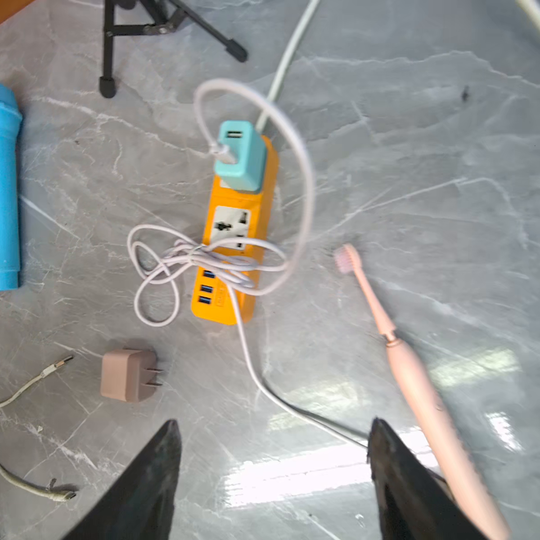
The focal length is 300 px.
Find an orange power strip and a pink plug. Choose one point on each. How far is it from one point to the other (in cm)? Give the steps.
Orange power strip: at (222, 308), depth: about 26.4 cm
Pink plug: at (126, 374), depth: about 28.7 cm
Gap in the image plane: about 11.3 cm
Depth gap = 28.7 - 26.4 = 2.3 cm
Straight-line distance = sqrt(gap in the image plane^2 + depth gap^2) = sqrt(11.3^2 + 2.3^2) = 11.5 cm
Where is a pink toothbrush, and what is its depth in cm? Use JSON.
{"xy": [408, 374], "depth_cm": 23.1}
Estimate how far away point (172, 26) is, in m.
0.314
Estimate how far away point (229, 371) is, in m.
0.290
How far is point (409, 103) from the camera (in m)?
0.267
